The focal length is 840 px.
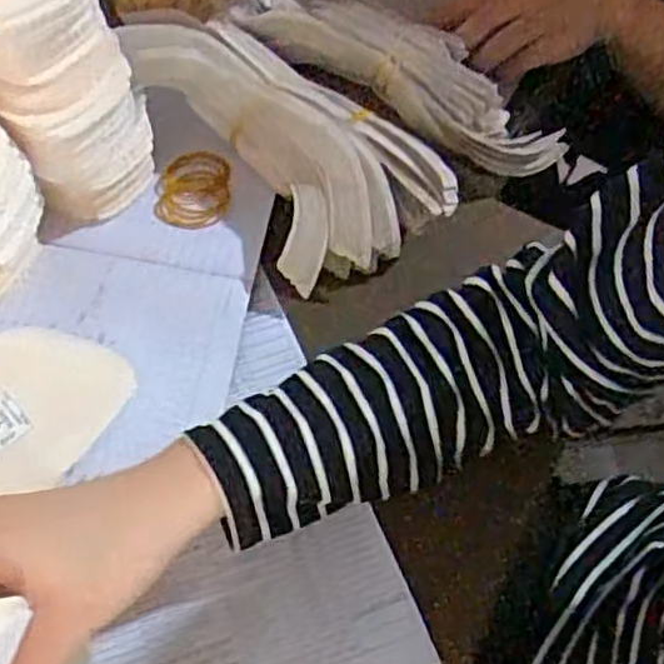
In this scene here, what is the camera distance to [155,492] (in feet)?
1.222

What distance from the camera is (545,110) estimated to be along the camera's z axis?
660mm

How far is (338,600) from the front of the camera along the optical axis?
0.440 metres

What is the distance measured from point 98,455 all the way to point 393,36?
0.358 meters

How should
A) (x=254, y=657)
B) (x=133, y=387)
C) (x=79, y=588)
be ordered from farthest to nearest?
1. (x=133, y=387)
2. (x=254, y=657)
3. (x=79, y=588)

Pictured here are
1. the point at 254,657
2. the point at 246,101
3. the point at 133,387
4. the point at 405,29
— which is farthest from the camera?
the point at 405,29

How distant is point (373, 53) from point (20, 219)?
0.281 metres

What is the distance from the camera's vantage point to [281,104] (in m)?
0.550

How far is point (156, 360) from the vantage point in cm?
50.9

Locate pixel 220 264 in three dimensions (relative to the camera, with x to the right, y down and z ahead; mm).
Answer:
(-73, -44, 544)

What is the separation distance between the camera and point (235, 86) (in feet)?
1.789

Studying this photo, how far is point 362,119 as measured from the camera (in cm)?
55.5

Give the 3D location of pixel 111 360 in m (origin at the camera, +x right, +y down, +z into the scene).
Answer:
(-0.134, 0.018, 0.500)

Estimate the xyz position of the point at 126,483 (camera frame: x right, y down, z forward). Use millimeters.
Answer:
(-96, 71, 383)

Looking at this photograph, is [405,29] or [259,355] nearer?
[259,355]

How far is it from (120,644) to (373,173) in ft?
1.048

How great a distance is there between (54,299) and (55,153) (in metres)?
0.094

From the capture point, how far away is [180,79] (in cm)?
53.2

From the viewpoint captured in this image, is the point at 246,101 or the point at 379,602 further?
the point at 246,101

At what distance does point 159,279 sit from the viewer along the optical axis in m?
0.536

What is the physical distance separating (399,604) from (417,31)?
15.66 inches

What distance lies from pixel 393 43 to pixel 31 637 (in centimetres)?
45.3

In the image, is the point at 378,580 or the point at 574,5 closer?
the point at 378,580
